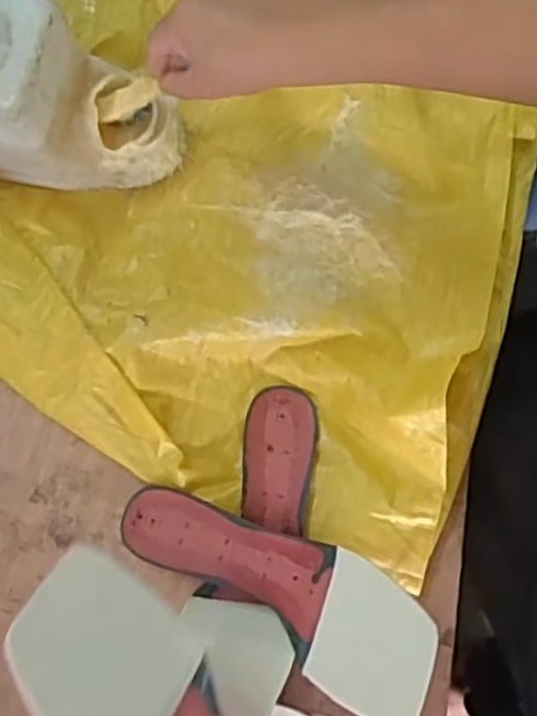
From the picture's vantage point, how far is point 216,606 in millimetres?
558

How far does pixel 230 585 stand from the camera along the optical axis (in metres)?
0.560

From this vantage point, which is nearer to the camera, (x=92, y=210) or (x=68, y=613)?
(x=68, y=613)

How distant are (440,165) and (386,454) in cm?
24.0

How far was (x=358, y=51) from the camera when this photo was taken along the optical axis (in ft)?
1.384

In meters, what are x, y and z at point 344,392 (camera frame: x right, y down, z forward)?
(0.058, 0.026, 0.576)

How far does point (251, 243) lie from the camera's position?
60.7 cm

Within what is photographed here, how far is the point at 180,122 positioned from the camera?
2.051 ft

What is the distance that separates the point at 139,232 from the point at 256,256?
9.6 centimetres

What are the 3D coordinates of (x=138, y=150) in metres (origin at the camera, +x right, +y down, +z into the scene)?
(-0.102, -0.163, 0.582)

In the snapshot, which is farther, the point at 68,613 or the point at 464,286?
the point at 464,286

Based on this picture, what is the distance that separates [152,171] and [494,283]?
291 millimetres

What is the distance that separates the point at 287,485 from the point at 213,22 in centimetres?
33.0

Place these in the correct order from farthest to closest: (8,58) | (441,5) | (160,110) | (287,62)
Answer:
(160,110), (8,58), (287,62), (441,5)

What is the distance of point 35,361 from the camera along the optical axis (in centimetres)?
57.5

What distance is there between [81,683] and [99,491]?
21.8 centimetres

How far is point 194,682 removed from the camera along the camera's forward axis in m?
0.417

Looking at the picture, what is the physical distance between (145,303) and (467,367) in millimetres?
251

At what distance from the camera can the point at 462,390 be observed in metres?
0.587

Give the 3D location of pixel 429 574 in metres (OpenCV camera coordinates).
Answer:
(0.120, 0.160, 0.581)

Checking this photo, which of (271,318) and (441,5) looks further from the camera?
(271,318)

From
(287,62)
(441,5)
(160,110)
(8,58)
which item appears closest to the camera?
(441,5)

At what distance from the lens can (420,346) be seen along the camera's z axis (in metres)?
0.583
